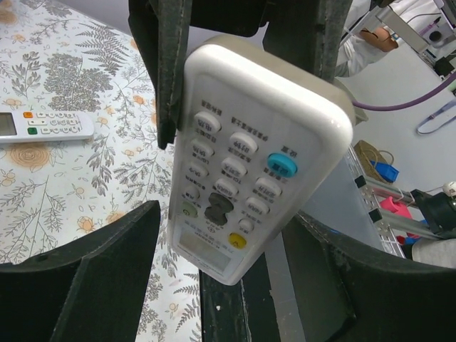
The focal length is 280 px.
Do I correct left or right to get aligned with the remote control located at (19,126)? Left.
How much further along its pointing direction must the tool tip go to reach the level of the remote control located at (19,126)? 17.9 centimeters.
